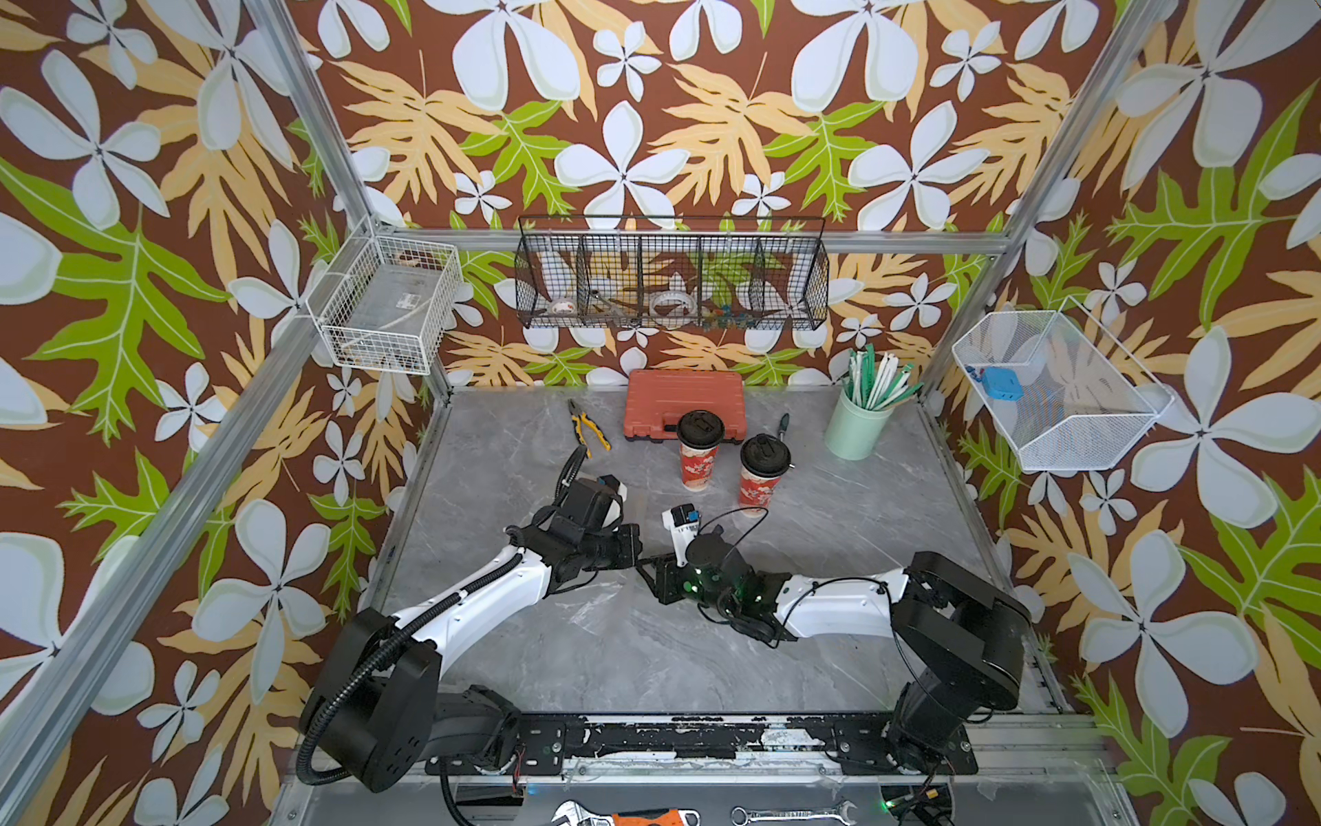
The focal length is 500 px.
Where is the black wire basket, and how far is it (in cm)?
(583, 270), 98.2 cm
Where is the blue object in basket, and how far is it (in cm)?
(998, 383), 87.2 cm
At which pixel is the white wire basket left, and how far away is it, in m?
(384, 303), 0.871 m
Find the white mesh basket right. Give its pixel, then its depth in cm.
(1084, 403), 79.3 cm
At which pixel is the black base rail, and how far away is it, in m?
(571, 743), 0.762 m
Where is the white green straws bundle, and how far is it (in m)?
(874, 379), 1.023 m
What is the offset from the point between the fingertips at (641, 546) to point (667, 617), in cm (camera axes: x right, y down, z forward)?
4.5, 12.6, 1.6
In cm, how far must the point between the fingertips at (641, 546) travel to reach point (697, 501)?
21.2
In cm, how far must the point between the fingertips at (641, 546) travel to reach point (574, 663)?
22.0
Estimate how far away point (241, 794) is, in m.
0.657
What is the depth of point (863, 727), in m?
0.770
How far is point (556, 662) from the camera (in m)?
0.839
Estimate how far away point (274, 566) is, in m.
0.716
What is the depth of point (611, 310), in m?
0.975
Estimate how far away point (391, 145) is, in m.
0.840
